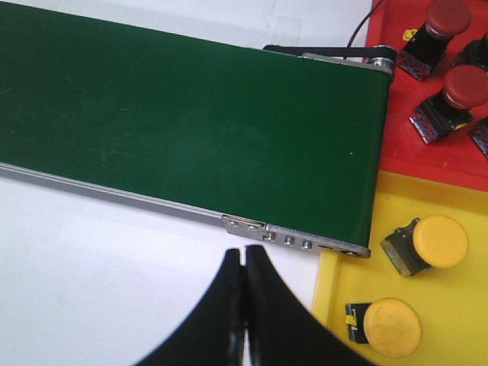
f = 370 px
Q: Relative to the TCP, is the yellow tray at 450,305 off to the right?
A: yes
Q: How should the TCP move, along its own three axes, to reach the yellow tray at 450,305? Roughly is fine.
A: Right 17 cm, down 15 cm, forward 17 cm.
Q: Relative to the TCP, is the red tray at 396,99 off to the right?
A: yes
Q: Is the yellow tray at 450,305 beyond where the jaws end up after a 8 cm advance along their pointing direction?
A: yes
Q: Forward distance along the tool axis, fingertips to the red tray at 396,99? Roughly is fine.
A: 29 cm.
